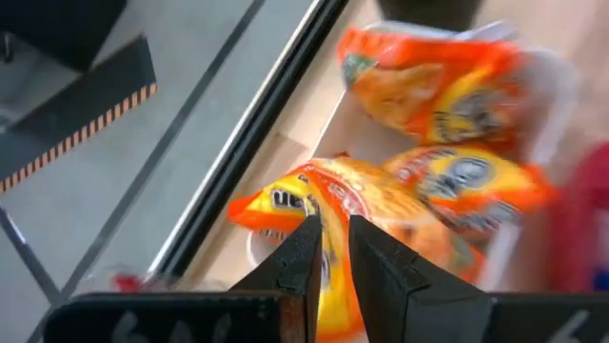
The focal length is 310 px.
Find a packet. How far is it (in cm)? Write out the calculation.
Position in the image: (436, 87)
Opposite edges: (346, 83), (524, 98)
Apparent size = √((524 − 346)² + (98 − 83)²) = 179 px
True size ≈ 9.5 cm
Depth = focal length × true size / apparent size = 310 × 9.5 / 179 = 16.5 cm
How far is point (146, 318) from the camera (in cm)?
3.6
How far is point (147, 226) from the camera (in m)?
1.467
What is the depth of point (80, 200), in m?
1.693
